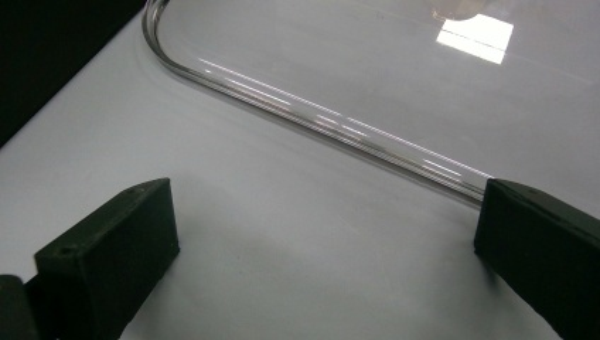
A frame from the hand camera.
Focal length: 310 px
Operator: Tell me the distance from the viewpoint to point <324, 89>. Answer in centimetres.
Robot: Approximately 16.9 cm
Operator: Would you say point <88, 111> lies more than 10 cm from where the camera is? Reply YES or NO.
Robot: YES
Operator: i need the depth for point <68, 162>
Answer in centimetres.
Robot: Approximately 15.8 cm
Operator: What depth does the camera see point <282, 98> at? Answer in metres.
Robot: Approximately 0.167 m
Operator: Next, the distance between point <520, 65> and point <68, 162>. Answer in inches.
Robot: Approximately 9.9 in
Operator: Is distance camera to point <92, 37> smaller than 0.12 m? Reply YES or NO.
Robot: NO
